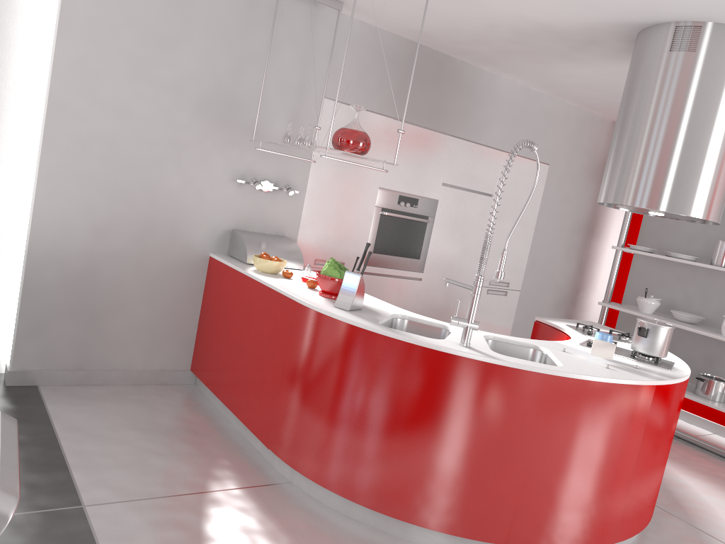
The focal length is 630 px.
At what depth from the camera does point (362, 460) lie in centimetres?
277

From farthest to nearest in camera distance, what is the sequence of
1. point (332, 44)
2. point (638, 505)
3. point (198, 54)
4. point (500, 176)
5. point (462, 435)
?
point (500, 176)
point (332, 44)
point (198, 54)
point (638, 505)
point (462, 435)

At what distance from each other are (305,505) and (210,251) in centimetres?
183

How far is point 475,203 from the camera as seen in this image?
524cm

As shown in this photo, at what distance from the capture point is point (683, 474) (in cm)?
429

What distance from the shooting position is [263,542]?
2510 millimetres

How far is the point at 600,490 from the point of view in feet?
9.05

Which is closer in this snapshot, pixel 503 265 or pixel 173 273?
pixel 503 265

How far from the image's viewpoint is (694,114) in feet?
10.3

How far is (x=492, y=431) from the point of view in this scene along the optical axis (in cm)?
261

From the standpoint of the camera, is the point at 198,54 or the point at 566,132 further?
the point at 566,132

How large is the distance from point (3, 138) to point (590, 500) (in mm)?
3525

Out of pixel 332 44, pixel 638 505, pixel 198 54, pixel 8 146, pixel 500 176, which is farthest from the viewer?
pixel 500 176

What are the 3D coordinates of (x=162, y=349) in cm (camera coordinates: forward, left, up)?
(401, 128, -49)

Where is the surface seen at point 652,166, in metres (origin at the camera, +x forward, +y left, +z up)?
(3.24, -1.49, 0.54)

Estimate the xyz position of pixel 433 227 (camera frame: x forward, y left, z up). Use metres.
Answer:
(5.04, -0.57, 0.36)

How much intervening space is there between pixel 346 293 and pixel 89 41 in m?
1.99

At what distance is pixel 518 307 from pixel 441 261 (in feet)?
3.65

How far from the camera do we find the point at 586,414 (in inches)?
104

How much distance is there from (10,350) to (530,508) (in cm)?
303

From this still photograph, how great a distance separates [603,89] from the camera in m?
4.88

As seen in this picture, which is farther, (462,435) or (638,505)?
(638,505)

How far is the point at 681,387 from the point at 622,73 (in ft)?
7.67
